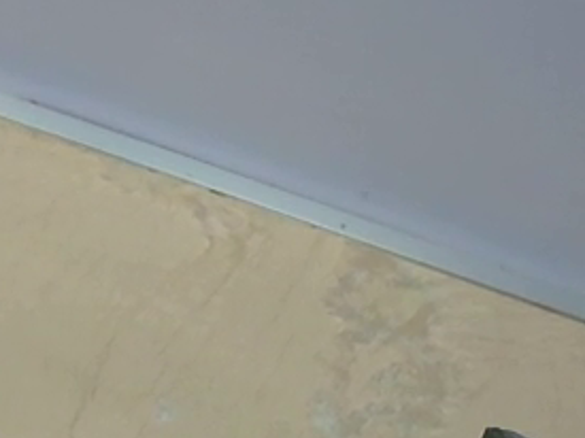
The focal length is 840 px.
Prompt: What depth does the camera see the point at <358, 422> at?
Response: 0.563 m

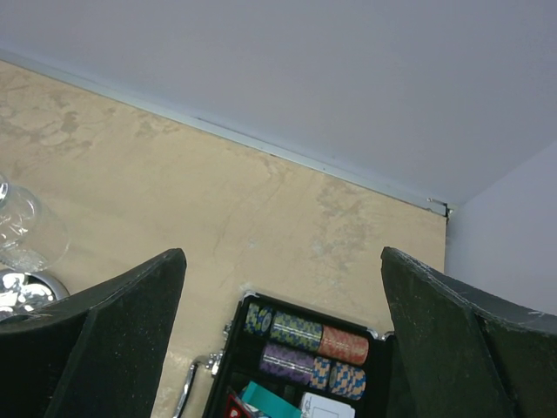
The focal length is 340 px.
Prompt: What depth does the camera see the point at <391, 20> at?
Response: 0.417 m

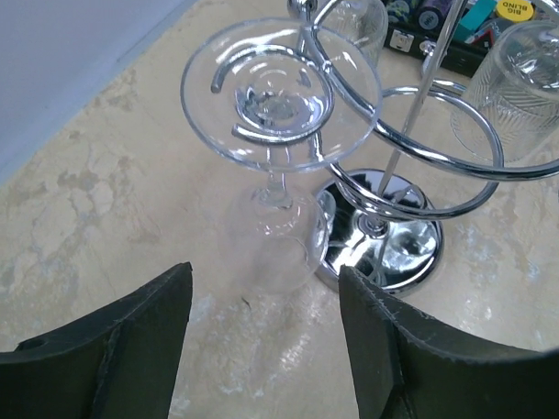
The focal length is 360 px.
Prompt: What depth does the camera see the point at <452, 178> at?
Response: 0.412 m

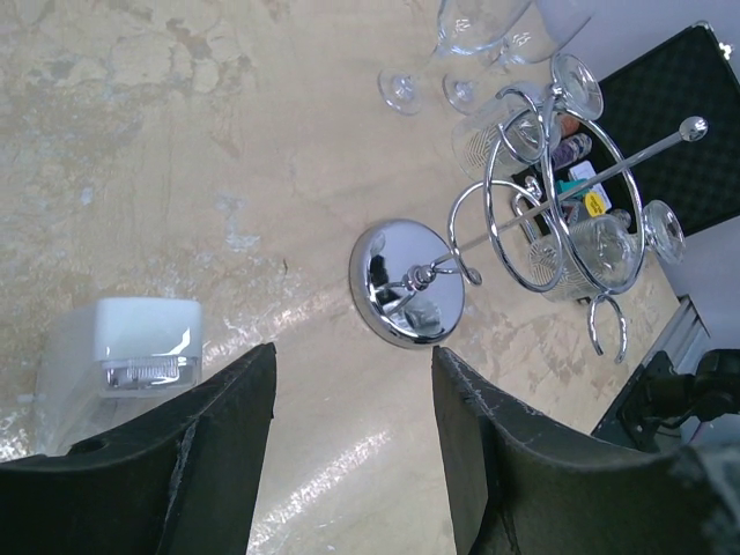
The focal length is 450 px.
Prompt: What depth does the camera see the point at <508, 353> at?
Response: 0.571 m

